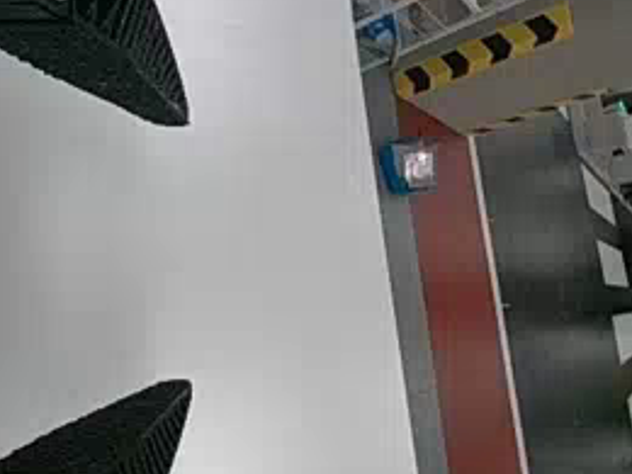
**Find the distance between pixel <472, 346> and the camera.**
2.510 metres

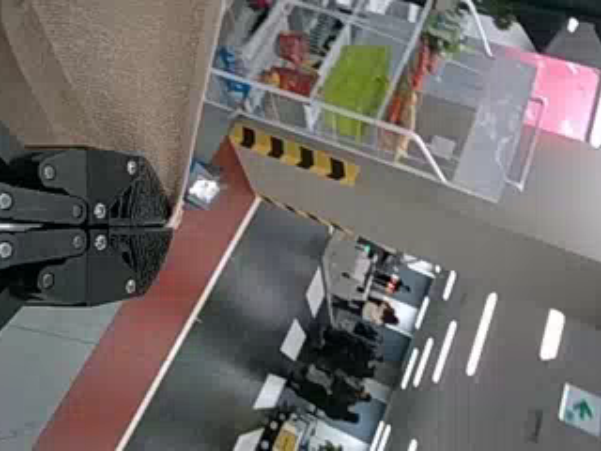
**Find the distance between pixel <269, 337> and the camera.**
5.384 metres

